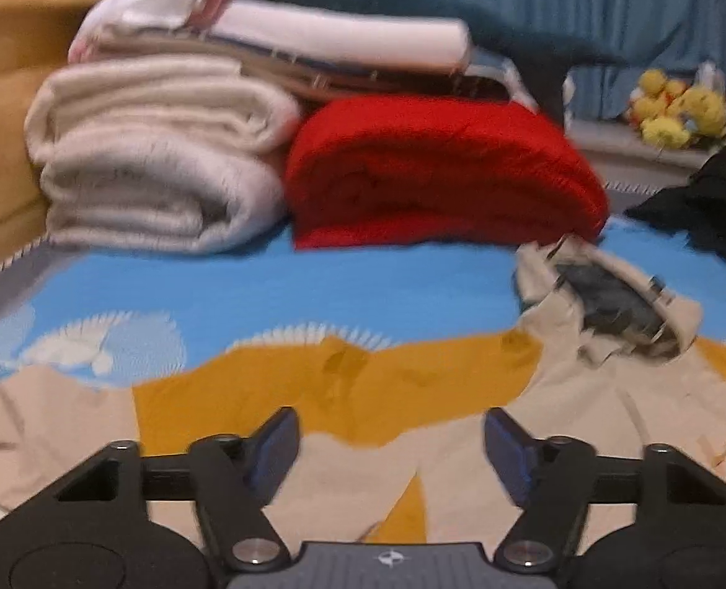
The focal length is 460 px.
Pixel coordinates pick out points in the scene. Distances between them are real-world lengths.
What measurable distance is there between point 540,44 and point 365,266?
580mm

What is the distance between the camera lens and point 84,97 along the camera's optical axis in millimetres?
774

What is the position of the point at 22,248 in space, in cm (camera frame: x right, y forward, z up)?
(-78.3, 83.7, 10.8)

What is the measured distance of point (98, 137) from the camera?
759mm

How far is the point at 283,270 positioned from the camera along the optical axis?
743mm

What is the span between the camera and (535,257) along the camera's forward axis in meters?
0.612

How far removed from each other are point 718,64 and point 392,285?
6.357 ft

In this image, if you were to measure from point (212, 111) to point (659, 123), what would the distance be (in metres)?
1.230

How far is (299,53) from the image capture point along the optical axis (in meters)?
0.767

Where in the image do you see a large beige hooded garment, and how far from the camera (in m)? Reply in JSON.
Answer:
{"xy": [625, 425], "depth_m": 0.376}

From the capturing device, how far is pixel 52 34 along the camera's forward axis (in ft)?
2.760

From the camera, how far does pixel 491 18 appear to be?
2.634ft

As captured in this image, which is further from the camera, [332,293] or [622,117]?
[622,117]

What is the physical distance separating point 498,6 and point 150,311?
174.6 centimetres

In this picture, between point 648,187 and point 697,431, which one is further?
point 648,187

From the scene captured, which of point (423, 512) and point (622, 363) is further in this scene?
point (622, 363)

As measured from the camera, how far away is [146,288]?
2.290 ft

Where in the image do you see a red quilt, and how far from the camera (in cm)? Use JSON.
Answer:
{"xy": [446, 170], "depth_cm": 71.7}

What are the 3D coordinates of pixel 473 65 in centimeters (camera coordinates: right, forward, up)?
(20.2, 77.1, 43.4)
